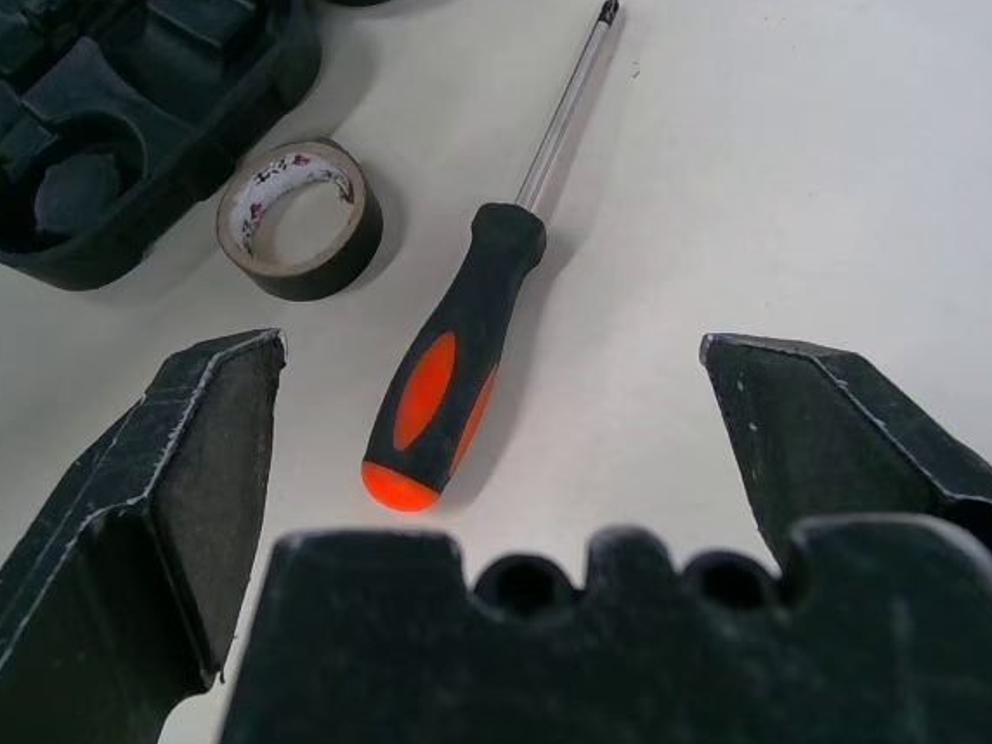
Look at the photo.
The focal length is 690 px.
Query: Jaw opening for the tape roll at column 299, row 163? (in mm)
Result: I'd put it at 47 mm.
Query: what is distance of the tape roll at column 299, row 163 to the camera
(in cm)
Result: 22.7 cm from the camera.
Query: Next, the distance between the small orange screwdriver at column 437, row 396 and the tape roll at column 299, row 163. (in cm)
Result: ~9.8 cm
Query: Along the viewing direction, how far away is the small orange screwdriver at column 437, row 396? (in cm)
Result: The camera is 18.1 cm from the small orange screwdriver at column 437, row 396.
